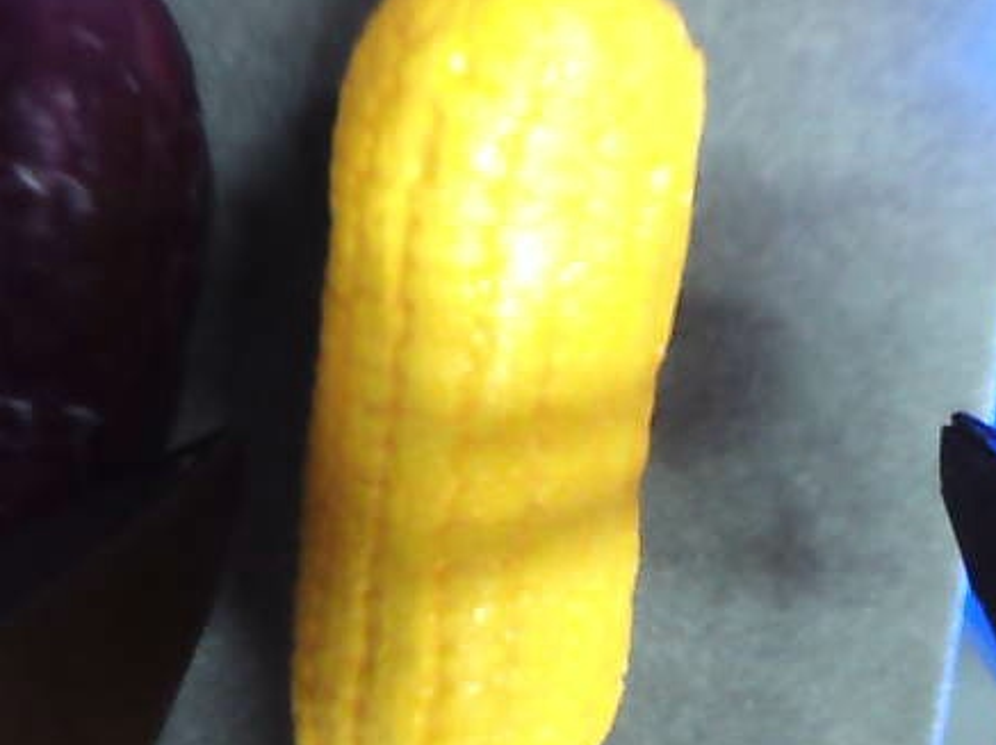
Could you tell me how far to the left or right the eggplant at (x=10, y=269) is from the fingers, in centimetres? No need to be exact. left by 7 cm
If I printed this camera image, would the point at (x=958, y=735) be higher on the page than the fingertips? no
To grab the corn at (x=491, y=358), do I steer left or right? left
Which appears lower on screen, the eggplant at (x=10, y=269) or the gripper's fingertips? the gripper's fingertips
